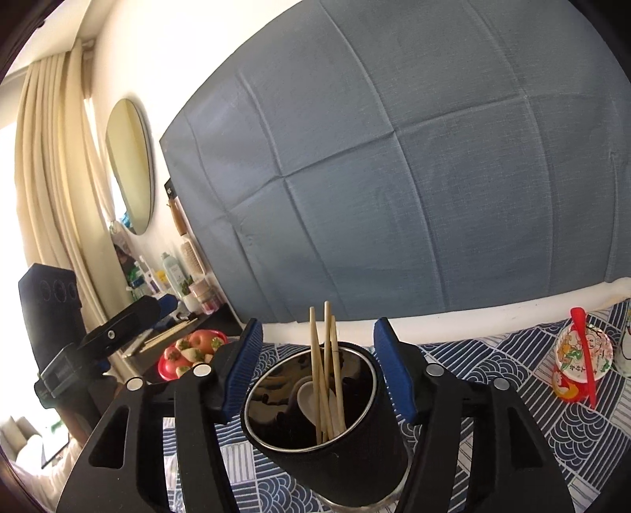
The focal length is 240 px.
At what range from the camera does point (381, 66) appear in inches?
9.69

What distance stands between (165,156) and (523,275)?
2.863 feet

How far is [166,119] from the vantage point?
490mm

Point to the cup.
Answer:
[335, 462]

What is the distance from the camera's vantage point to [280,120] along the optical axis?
0.358m

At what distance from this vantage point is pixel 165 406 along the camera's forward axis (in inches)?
2.43

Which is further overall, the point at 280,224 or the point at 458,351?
the point at 280,224

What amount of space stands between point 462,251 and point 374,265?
148 mm

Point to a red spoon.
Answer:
(584, 346)

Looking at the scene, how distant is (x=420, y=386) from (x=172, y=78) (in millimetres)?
754

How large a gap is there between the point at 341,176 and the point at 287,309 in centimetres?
33.5

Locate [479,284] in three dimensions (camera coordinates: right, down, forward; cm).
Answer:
(25.8, 3.4, 31.7)

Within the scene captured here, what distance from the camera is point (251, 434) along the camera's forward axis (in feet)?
0.405

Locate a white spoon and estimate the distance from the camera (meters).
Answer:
[310,397], 0.191 meters

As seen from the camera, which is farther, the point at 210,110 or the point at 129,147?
the point at 129,147

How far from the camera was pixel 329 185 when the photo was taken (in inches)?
14.56

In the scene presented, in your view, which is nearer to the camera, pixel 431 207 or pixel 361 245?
pixel 431 207

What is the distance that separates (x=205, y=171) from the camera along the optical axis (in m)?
0.495

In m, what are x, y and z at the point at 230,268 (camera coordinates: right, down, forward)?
(-0.217, 0.015, 0.604)

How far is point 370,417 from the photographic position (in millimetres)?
112
